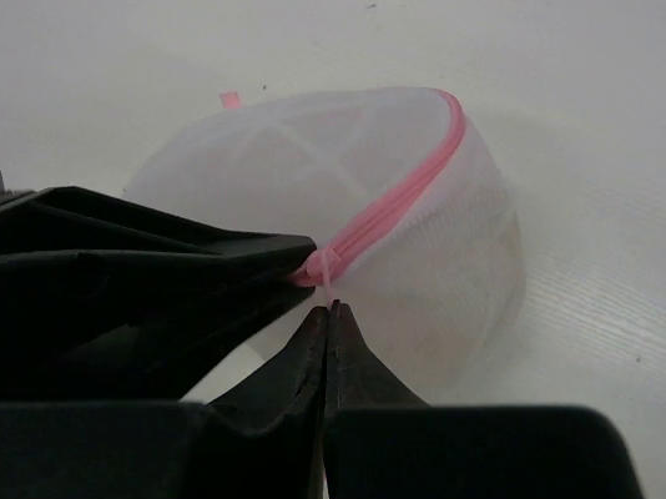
Less than 40 in between the lens and the spot at pixel [170, 55]?

Yes.

What's the camera depth reading for the spot at pixel [307, 247]? Roughly is fine.

6 in.

How far apart, point to point, are the spot at pixel [604, 24] and the spot at pixel [307, 247]? Roughly is fine.

11 in.

How do the spot at pixel [337, 331] and the spot at pixel [503, 392] compare, which is closer to the camera?

The spot at pixel [337, 331].

What's the camera depth reading for the spot at pixel [604, 24]? Roughly is fine.

12 in.

Which would the camera see as farther away: the spot at pixel [640, 337] or the spot at pixel [33, 182]?

The spot at pixel [33, 182].

What distance is there between the spot at pixel [337, 331] and the spot at pixel [640, 337]? Roughly is fine.

9 in.

What is the distance between the spot at pixel [33, 182] and the spot at pixel [170, 55], measured point to point? Roughly is fine.

6 in.

